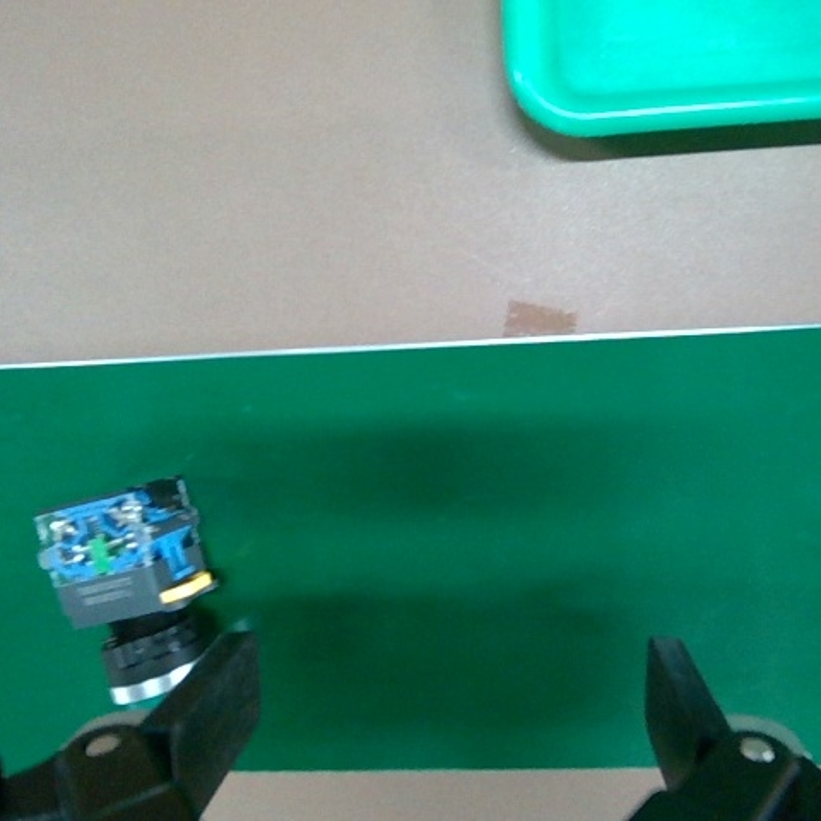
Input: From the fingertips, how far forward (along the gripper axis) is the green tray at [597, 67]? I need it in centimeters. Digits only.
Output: 12.1
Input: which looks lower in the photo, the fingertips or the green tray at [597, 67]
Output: the fingertips
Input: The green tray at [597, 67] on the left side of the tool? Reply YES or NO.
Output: NO
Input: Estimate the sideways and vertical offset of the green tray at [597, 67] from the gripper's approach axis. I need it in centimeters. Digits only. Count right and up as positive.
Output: 5.0, 18.5
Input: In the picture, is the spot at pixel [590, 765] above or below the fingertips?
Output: below
